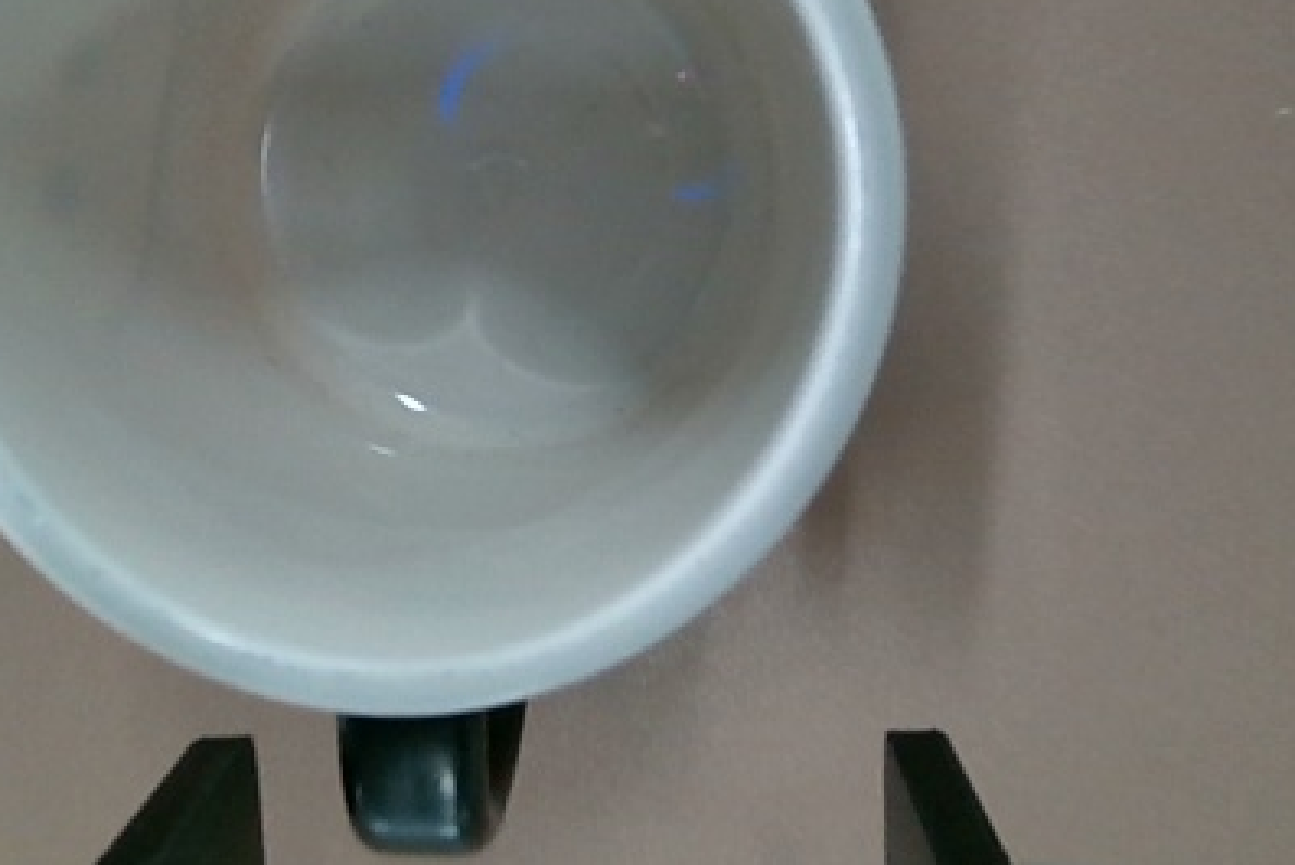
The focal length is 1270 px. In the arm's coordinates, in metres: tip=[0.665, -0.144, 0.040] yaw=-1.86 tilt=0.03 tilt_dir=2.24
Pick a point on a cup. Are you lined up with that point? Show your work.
Cup: pixel (383, 158)
Spot straight below the gripper: (593, 633)
Error right in the picture ≈ -0.032 m
Error up in the picture ≈ 0.078 m
Picture right, in the arm's axes = (cos(yaw), sin(yaw)) = (cos(-1.86), sin(-1.86)) = (-0.285, -0.958)
Picture up, in the arm's axes = (-sin(yaw), cos(yaw)) = (0.958, -0.285)
Move = error right * picture right + error up * picture up = -0.032 * (-0.285, -0.958) + 0.078 * (0.958, -0.285) = (0.084, 0.008) m
Target = tip + move = (0.665, -0.144) + (0.084, 0.008) = (0.749, -0.136) m
Distance to move = sqrt(0.084^2 + 0.008^2) = 0.084 m
Lined up (within 0.02 m)? 0.084 >= 0.02, so no
